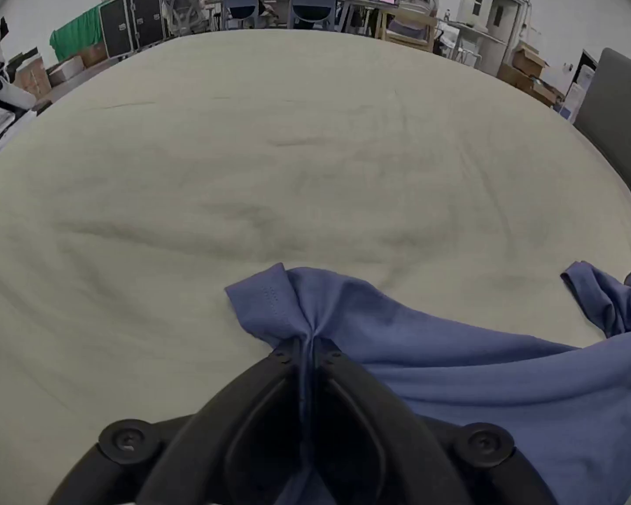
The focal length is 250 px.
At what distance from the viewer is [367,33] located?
2.798m

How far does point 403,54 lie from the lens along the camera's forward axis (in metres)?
0.560

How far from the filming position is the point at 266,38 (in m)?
0.572

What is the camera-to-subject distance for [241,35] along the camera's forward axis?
64.1 cm

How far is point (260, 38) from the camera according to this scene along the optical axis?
22.32 inches

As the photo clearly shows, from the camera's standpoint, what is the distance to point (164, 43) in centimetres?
67.1
